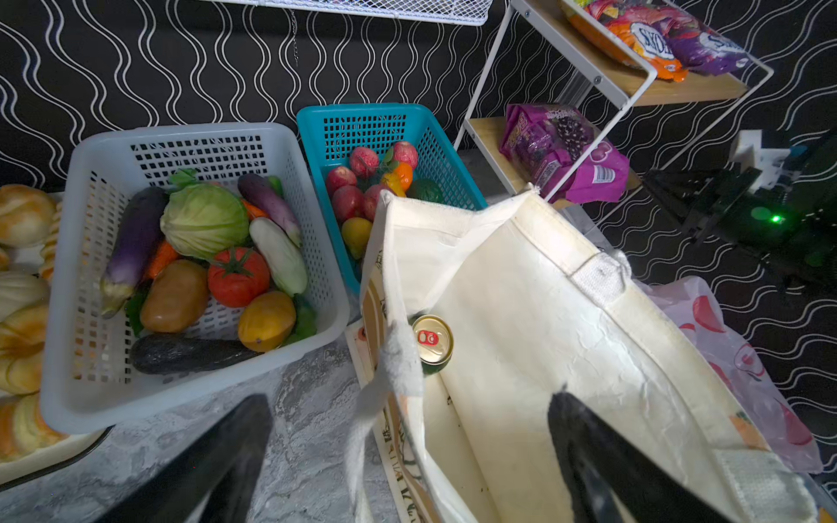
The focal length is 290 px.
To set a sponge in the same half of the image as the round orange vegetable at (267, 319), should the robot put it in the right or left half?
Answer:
Left
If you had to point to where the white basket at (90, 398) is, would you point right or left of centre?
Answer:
Left
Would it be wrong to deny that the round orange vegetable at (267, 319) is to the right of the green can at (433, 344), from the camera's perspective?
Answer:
No
